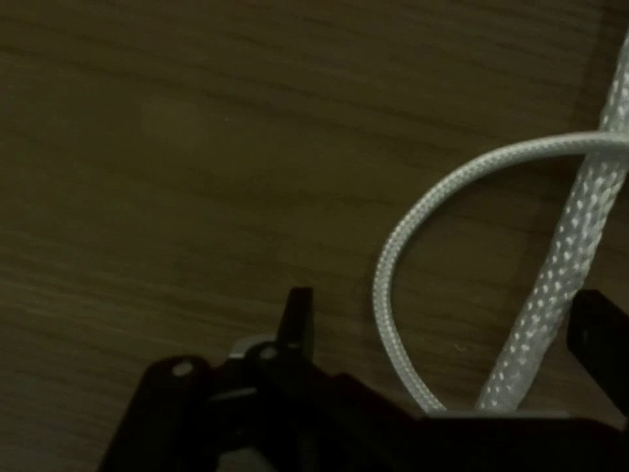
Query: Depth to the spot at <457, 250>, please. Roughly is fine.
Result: The spot at <457, 250> sits about 16 centimetres away.
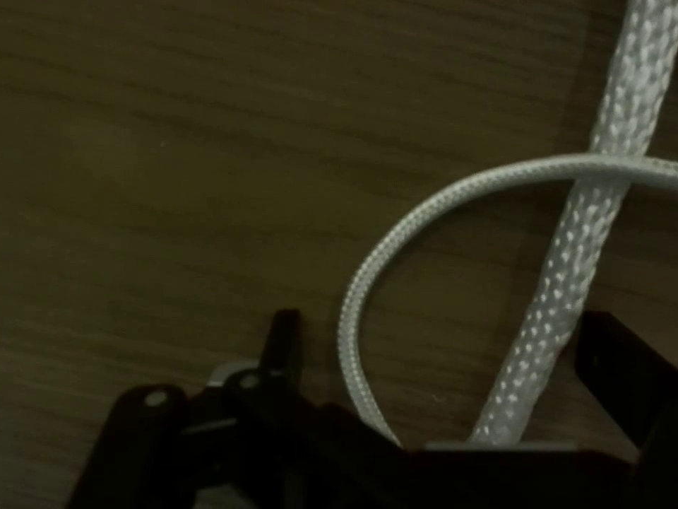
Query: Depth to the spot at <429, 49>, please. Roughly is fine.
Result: The spot at <429, 49> sits about 14 centimetres away.
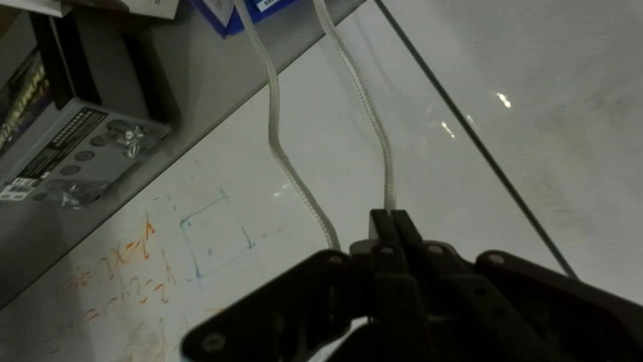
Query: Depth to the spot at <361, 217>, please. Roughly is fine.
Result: The spot at <361, 217> sits about 43 centimetres away.
